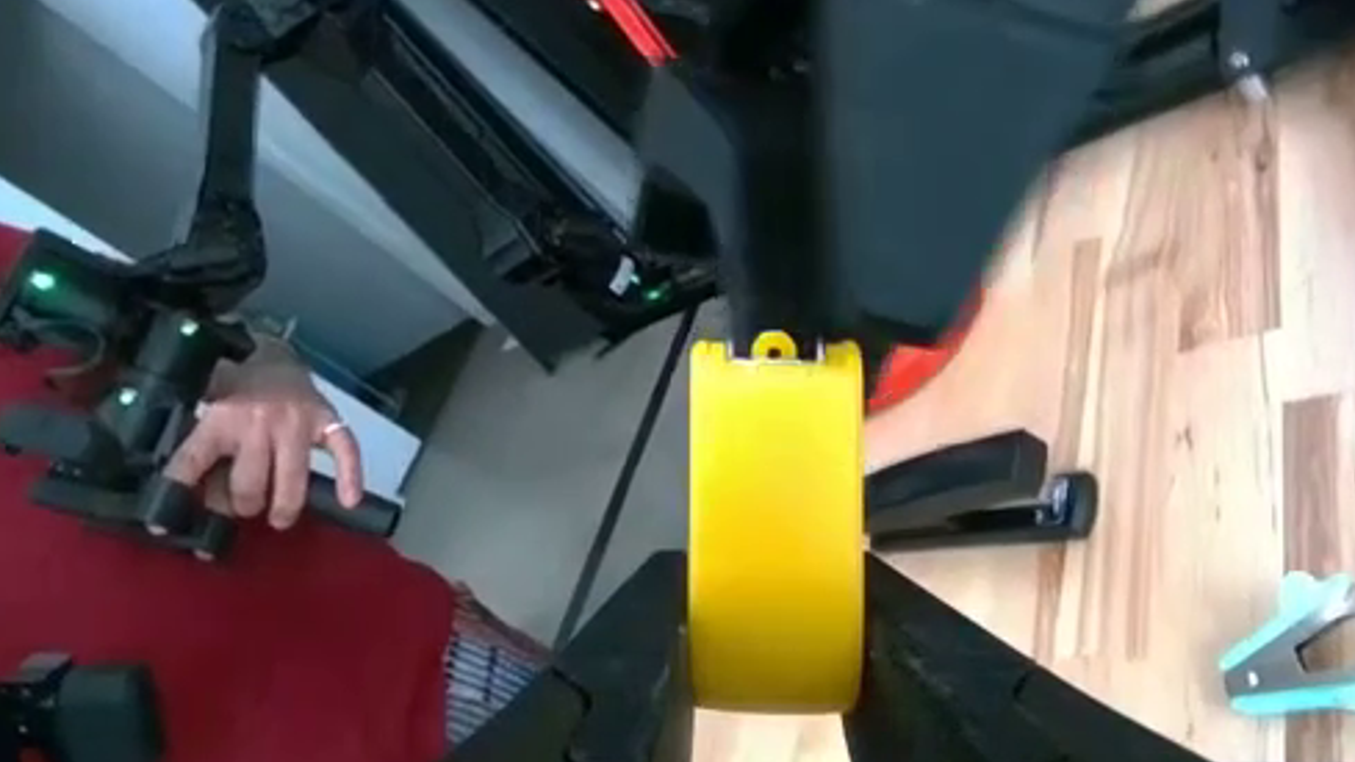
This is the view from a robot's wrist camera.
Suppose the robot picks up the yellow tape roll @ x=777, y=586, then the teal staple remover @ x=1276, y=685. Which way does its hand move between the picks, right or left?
right
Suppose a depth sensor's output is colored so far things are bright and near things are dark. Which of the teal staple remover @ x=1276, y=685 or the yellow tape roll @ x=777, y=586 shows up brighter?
the teal staple remover
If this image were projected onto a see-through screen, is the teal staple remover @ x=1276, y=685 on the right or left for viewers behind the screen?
left
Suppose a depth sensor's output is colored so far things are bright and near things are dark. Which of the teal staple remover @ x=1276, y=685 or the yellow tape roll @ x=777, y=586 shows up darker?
the yellow tape roll
